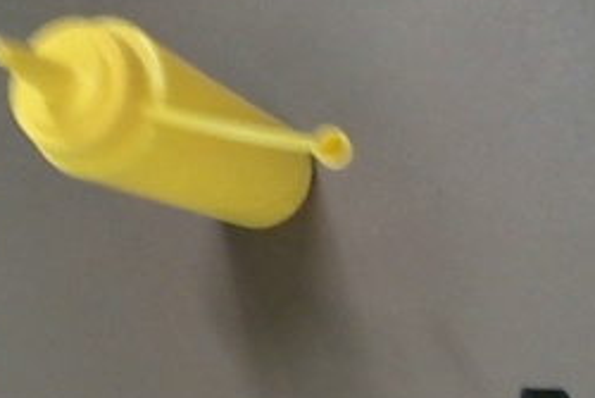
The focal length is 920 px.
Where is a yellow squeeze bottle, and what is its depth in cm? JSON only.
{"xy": [113, 108], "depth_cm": 26.5}
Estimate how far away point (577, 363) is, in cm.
33.1
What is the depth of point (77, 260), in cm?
41.7
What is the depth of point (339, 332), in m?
0.36
